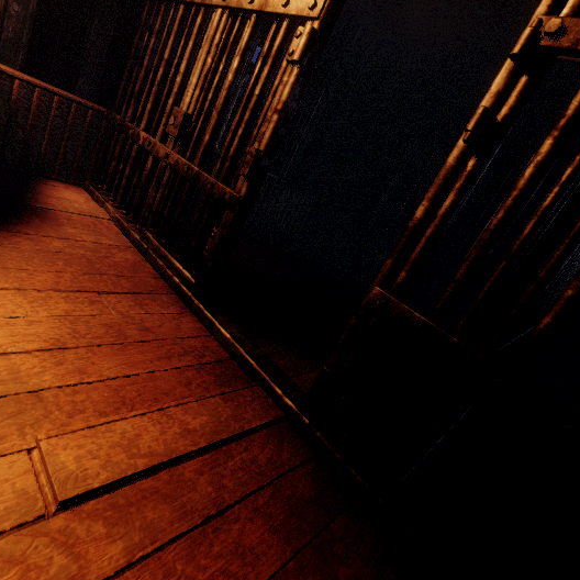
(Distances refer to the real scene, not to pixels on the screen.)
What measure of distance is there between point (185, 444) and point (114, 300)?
1103 millimetres

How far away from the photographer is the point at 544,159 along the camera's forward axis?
52.1 inches

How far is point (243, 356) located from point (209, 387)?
329 millimetres

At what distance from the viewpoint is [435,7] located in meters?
4.82

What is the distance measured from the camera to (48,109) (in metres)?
3.11

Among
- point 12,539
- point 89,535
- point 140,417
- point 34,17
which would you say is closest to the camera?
point 12,539

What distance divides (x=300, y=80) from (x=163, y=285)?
1.68 meters

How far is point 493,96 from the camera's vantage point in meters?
1.40

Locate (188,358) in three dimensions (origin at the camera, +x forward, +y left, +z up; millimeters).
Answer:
(1977, 577, -382)

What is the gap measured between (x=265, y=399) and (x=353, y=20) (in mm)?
5524

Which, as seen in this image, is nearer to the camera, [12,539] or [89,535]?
[12,539]

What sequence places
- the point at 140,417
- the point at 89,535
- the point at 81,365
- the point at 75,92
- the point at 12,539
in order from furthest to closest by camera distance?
the point at 75,92 > the point at 81,365 > the point at 140,417 > the point at 89,535 > the point at 12,539

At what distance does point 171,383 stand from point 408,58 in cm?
628

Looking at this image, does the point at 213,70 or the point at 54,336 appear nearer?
the point at 54,336

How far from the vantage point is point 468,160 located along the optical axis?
4.89 feet

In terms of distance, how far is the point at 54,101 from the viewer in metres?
3.11

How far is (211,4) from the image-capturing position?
248 centimetres

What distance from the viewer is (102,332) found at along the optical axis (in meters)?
1.82

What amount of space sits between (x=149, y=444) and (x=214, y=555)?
0.44 meters

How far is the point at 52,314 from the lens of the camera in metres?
1.75

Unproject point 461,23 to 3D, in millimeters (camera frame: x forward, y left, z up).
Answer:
(4917, -2429, 3789)

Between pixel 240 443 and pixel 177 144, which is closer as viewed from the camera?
pixel 240 443

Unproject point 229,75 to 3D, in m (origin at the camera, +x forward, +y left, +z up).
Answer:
(2.40, 0.44, 1.53)
